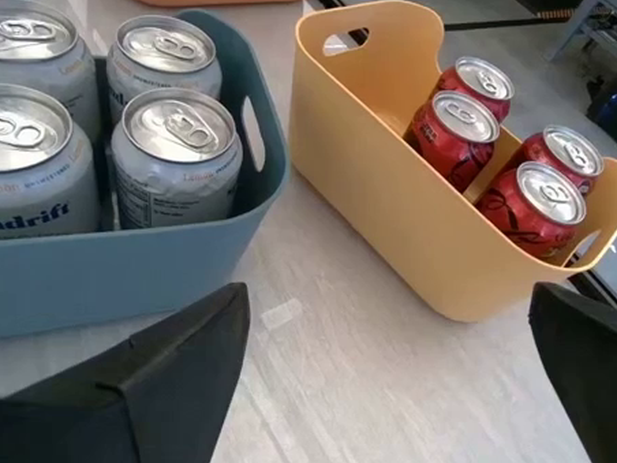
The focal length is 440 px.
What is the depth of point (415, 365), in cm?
33.5
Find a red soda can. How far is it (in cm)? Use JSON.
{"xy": [474, 78], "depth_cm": 36.2}
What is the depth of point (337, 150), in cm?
34.2
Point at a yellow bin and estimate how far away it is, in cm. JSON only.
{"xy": [382, 209], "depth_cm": 34.0}
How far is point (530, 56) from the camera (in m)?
3.000
